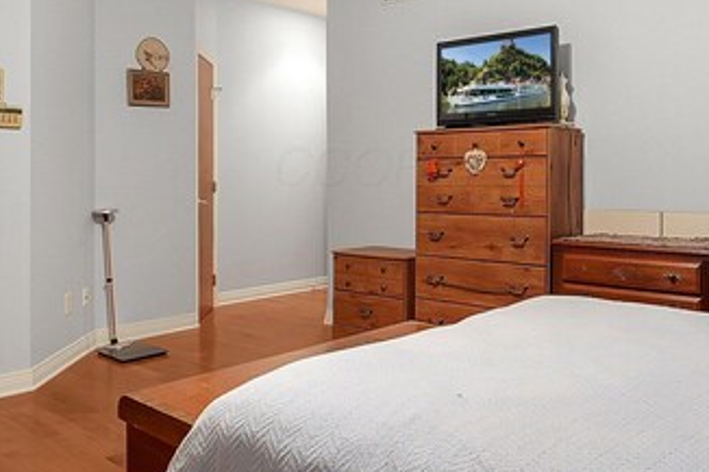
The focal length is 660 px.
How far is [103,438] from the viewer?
3.03 metres

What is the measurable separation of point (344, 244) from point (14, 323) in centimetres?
212

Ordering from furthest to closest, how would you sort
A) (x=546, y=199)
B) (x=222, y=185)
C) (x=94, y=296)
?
(x=222, y=185)
(x=94, y=296)
(x=546, y=199)

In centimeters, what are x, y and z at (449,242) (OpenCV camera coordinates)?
(53, 2, 361)

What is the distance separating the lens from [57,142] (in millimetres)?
3985

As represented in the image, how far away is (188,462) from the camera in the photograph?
132 centimetres

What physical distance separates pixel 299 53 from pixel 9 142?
3.32 m

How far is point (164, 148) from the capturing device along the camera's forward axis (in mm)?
4900

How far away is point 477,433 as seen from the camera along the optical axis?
1035mm

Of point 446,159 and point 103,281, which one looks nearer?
point 446,159

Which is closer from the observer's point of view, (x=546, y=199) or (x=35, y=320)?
(x=546, y=199)

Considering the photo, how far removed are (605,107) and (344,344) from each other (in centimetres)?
218

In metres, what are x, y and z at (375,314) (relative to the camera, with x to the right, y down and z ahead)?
(0.14, 0.46, 4.10)

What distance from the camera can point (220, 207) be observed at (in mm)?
5901

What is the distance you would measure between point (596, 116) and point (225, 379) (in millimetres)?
2520

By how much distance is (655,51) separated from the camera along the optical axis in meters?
3.20

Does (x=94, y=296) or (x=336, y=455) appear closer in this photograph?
(x=336, y=455)

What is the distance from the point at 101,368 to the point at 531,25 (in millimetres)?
3243

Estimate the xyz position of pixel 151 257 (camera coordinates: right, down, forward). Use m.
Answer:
(-1.43, 0.13, 4.91)

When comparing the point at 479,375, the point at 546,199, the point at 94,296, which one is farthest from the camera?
the point at 94,296

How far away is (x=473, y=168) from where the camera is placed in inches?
137

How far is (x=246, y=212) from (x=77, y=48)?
2.27m

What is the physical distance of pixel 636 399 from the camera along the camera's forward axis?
1.16 meters
